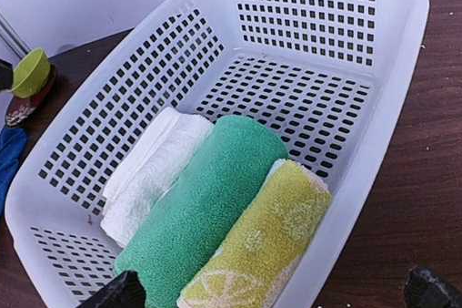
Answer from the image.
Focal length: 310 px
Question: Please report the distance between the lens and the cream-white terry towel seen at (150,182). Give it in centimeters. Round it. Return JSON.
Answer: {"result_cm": 24}

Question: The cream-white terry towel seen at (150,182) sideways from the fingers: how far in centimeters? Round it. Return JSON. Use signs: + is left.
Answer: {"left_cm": 10}

